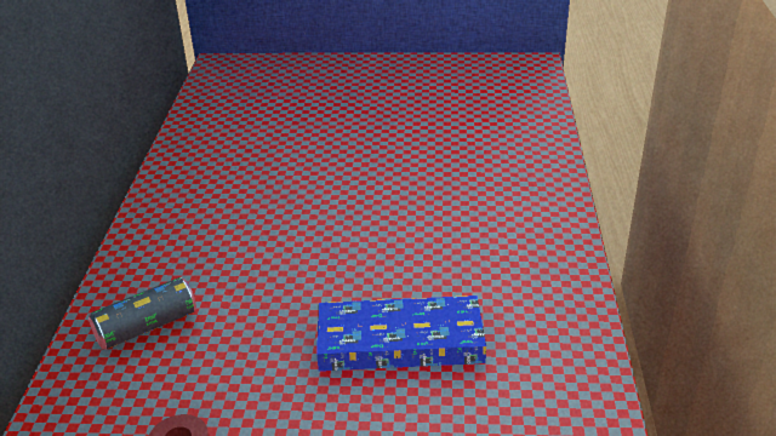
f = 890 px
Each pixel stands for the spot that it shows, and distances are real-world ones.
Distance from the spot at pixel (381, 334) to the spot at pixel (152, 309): 309 mm
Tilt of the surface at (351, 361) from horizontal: 90 degrees
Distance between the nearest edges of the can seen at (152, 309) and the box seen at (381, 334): 170 mm
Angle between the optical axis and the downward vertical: 54 degrees
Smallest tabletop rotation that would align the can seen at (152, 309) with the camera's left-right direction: 34 degrees
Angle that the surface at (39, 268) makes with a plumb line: 0 degrees
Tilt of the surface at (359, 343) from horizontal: 0 degrees
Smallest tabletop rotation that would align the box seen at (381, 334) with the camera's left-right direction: 2 degrees
